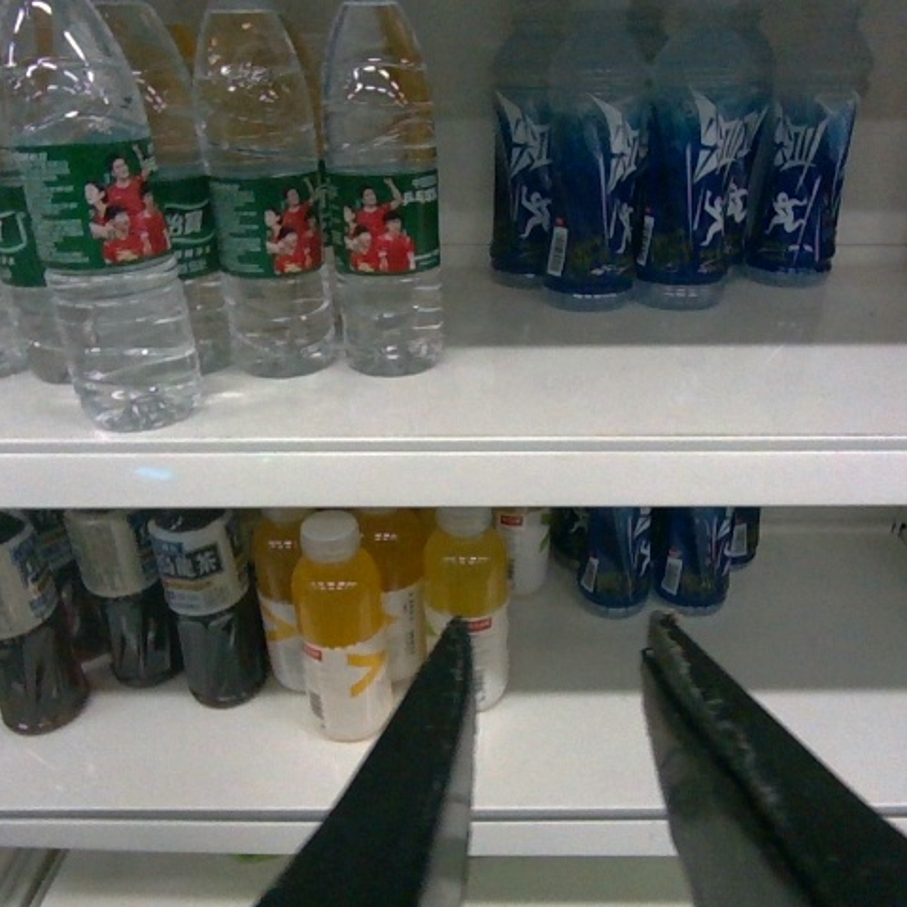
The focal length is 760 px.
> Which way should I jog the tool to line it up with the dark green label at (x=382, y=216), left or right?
It's left for the dark green label at (x=382, y=216).
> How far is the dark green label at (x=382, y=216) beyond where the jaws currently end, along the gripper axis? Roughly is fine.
Around 14 inches forward.
